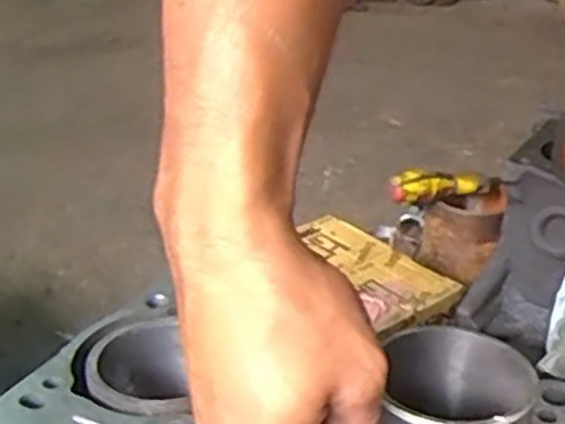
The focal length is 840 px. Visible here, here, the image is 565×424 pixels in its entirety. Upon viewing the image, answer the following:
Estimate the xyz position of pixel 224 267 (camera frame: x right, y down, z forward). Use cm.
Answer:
(-2.0, 2.0, 29.2)

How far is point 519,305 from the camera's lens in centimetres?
75.8

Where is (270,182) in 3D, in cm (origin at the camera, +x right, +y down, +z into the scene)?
(-0.4, -1.0, 29.6)

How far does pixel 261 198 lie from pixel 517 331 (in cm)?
52.4

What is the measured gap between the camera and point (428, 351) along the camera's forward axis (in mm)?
410

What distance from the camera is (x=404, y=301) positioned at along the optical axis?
0.713 m

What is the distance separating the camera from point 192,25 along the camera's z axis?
0.293m

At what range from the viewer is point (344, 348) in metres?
0.299

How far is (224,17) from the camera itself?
287mm

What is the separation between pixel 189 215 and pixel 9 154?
4.190 feet

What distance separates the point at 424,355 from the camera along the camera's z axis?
0.409 meters

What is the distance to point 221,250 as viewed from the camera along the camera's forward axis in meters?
0.292

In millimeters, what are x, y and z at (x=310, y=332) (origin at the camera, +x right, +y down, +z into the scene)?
(10, 43, 296)

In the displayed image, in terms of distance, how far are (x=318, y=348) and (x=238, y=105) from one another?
90mm

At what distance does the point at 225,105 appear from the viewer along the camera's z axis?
28.8 cm
